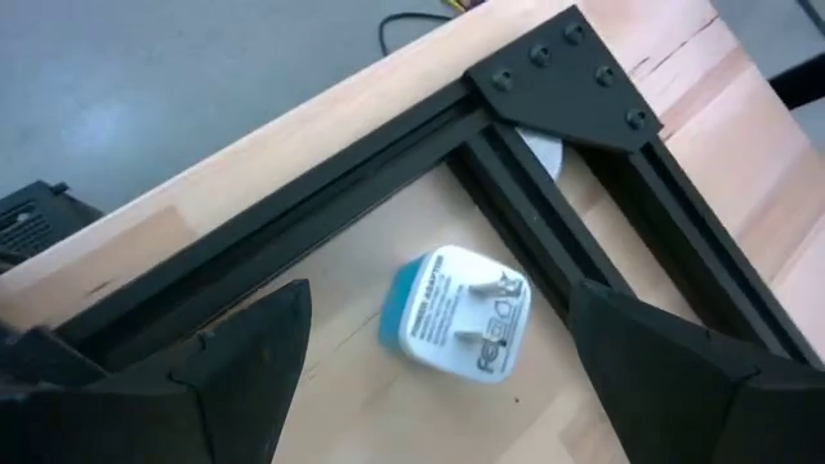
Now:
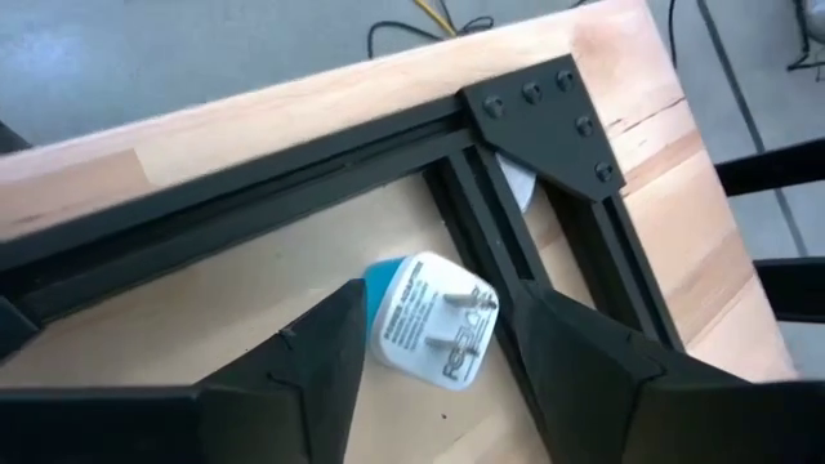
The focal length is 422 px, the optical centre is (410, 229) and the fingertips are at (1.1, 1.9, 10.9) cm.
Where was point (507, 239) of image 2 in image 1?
[544, 212]
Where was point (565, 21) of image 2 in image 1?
out of view
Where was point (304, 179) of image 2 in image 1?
[332, 196]
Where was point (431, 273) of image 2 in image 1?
[452, 266]
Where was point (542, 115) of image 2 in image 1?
[555, 76]
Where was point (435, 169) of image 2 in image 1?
[457, 156]
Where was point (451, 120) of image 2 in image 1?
[463, 105]
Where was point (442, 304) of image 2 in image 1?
[468, 296]
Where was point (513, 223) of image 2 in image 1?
[547, 194]
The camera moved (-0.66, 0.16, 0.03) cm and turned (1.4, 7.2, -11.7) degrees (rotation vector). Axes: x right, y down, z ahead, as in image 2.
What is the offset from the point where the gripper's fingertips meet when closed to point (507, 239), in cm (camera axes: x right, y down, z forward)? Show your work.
In image 1: (544, 212)
Lens distortion: small
Without the rotation = (544, 212) rotated by (-1.4, -7.2, 11.7) degrees = (488, 244)
Disparity in x = 488 - 507 = -19 px
Pixels from centre = 488 - 410 = 78 px
Depth = (focal length × move right - pixels from centre × move ahead) / disparity = (422 × (-0.66) - 78 × 0.03) / (-19) = (-278.52 - 2.34) / (-19) = -280.86 / (-19) = 14.8 cm
Right of the camera = (x - centre x) × depth / focal length = (507 - 410) × 14.8 / 422 = 3.4 cm
Down from the camera = (y - centre y) × depth / focal length = (239 - 229) × 14.8 / 422 = 0.4 cm
Offset = (right, down, depth) - fingertips = (3.4, 0.4, 14.8) - (1.1, 1.9, 10.9) = (2.3, -1.5, 3.9) cm
Is that point where the fingertips would close? no
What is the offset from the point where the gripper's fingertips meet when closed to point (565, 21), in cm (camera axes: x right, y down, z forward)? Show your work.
In image 1: out of view, so can't triangulate
Estimated depth ≈ 20.8 cm
Right of the camera ≈ 7.7 cm
Down from the camera ≈ -10.4 cm
Offset = (right, down, depth) - fingertips = (7.7, -10.4, 20.8) - (1.1, 1.9, 10.9) = (6.6, -12.3, 9.9) cm
Is that point where the fingertips would close? no
